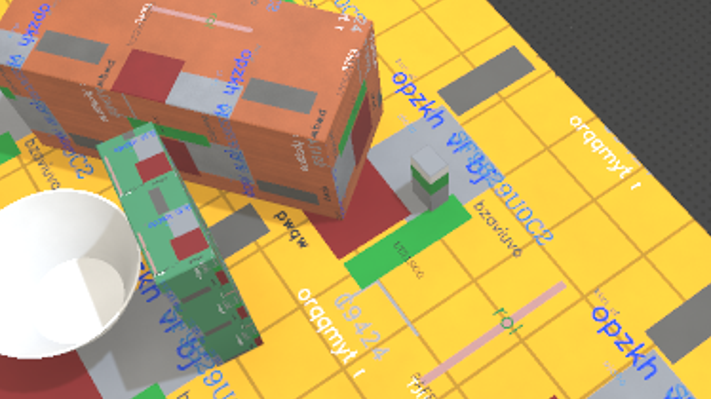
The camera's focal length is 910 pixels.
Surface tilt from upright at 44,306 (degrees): 90°
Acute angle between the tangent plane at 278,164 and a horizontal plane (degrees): 90°
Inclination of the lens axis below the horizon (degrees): 61°
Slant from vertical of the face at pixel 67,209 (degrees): 26°
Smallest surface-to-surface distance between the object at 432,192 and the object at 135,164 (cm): 15cm
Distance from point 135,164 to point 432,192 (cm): 21cm
